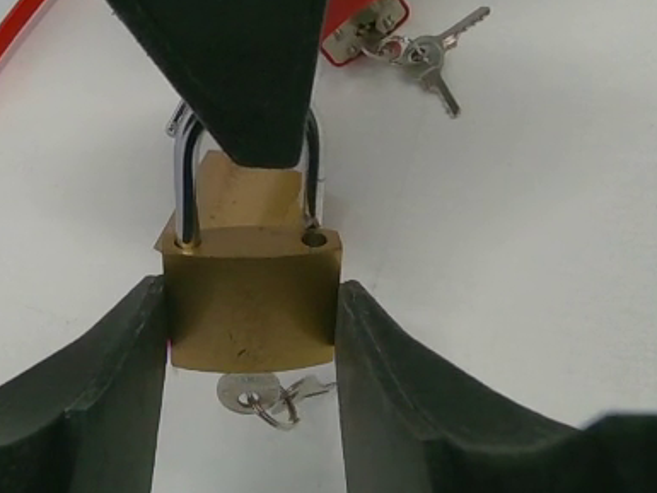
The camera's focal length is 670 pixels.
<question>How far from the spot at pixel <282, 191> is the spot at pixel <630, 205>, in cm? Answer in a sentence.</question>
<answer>A straight line from the spot at pixel <630, 205> to the spot at pixel <282, 191> would be 9.9 cm long.</answer>
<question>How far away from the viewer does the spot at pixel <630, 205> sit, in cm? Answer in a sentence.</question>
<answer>The range from the camera to the spot at pixel <630, 205> is 17.6 cm.</answer>
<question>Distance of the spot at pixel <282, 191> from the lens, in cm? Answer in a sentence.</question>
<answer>Looking through the camera, the spot at pixel <282, 191> is about 21.1 cm away.</answer>
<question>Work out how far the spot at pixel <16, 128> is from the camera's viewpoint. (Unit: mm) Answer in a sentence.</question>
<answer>The camera is separated from the spot at pixel <16, 128> by 380 mm.</answer>
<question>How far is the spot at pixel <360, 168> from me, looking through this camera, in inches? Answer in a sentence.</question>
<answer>The spot at pixel <360, 168> is at a depth of 9.0 in.</answer>
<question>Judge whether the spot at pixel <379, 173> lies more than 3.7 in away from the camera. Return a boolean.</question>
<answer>true</answer>
